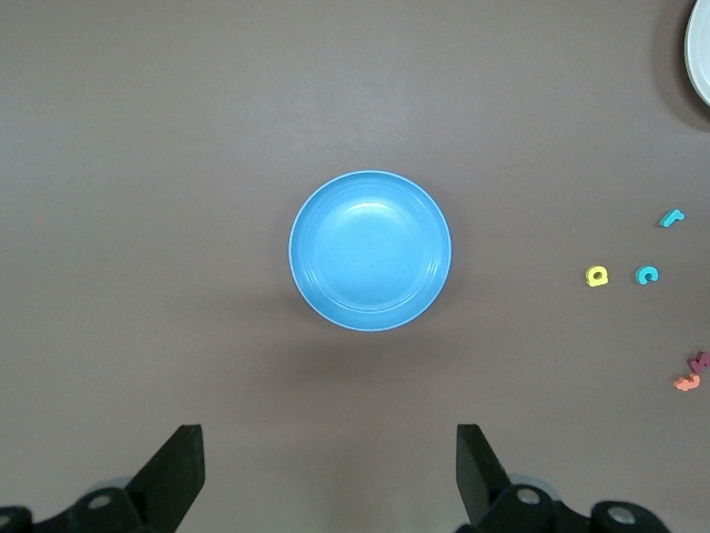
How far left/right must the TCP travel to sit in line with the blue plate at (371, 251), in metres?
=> 0.026 metres to the right
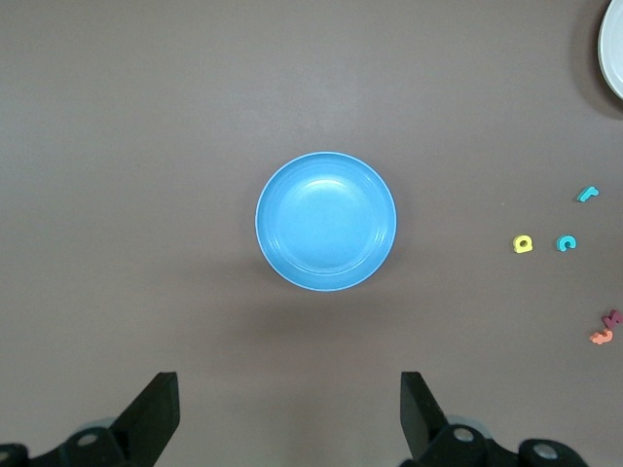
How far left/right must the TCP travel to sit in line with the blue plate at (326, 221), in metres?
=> 0.027 metres to the right
